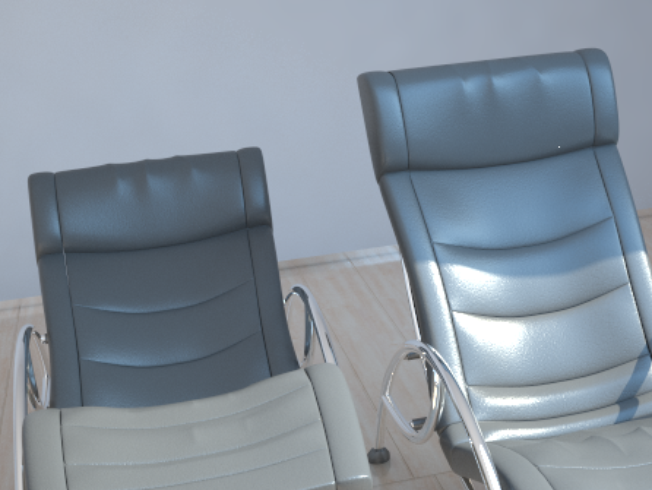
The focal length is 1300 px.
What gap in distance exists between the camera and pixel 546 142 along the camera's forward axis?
3697mm

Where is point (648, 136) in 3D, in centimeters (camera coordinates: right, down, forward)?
(161, -53, 635)

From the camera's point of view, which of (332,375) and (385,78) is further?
(385,78)

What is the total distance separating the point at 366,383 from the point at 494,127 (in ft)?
4.64

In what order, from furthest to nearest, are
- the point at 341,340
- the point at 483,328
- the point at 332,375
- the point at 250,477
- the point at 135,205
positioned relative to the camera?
the point at 341,340, the point at 135,205, the point at 483,328, the point at 332,375, the point at 250,477

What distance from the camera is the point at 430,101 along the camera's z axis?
3624mm

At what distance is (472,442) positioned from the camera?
2830 millimetres

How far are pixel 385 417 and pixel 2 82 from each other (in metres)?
2.67

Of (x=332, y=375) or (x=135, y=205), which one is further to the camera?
(x=135, y=205)

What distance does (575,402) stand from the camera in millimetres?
3429

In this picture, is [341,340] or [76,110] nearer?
[341,340]

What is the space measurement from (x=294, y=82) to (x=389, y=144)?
2.44m

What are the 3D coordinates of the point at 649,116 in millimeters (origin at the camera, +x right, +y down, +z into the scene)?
(1611, -635, 6322)

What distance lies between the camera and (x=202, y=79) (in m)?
5.89

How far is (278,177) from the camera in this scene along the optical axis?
19.9ft

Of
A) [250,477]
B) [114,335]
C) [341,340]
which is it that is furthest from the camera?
[341,340]

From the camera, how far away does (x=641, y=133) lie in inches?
249

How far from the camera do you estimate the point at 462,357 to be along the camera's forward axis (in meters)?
3.43

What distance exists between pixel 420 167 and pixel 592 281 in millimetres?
578

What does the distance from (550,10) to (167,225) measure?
2.71 metres

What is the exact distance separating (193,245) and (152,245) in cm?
12

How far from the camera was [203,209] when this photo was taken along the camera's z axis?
4161 millimetres

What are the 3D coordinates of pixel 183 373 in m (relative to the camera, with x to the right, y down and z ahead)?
(-0.40, 0.36, 3.81)
